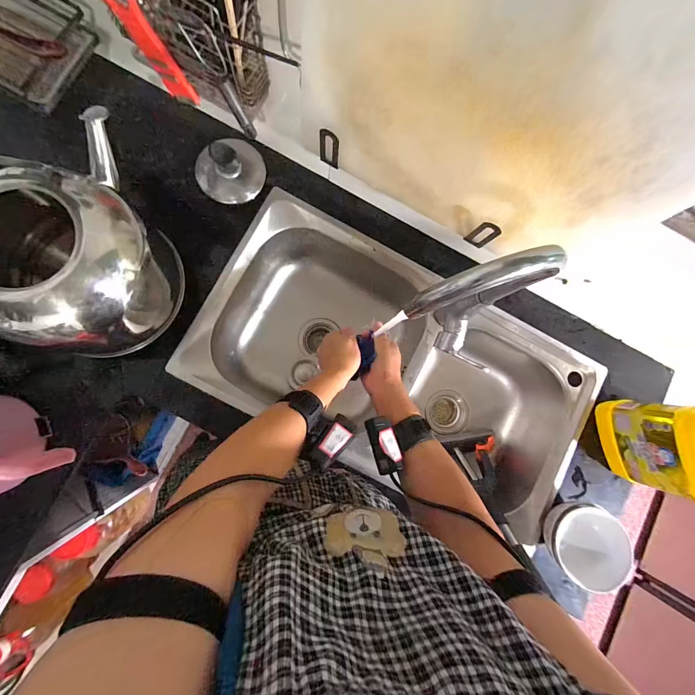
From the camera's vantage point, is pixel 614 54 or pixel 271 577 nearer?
pixel 271 577

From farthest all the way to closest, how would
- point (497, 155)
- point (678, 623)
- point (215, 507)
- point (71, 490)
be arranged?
point (678, 623) > point (71, 490) > point (497, 155) > point (215, 507)

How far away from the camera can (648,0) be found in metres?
0.229

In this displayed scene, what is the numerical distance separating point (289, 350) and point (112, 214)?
1.433 feet

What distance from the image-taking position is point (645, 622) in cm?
114.7

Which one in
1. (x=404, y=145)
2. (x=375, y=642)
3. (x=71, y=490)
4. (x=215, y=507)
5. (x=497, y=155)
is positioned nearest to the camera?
(x=375, y=642)

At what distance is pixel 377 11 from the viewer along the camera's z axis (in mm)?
302

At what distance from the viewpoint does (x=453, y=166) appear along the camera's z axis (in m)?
0.406

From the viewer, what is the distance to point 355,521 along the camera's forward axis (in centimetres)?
30.0

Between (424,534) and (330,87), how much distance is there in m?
0.498

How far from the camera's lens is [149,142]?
2.097 feet

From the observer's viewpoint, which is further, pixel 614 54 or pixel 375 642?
pixel 614 54

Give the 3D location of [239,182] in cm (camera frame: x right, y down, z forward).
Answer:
(-20.9, -31.9, 62.9)

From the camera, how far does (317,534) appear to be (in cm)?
28.6

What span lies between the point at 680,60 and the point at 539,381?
0.581 meters

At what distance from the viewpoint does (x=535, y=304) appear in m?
0.645

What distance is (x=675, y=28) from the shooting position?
0.770 feet

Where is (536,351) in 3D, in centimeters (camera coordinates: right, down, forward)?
(36.9, 0.8, 63.4)

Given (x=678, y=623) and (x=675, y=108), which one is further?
(x=678, y=623)

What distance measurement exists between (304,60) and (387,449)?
46.7cm

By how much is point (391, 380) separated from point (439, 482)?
14.9 centimetres

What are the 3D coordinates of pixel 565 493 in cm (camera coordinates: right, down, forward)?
(40.5, 27.2, 60.4)

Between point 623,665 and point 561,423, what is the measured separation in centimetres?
130.7
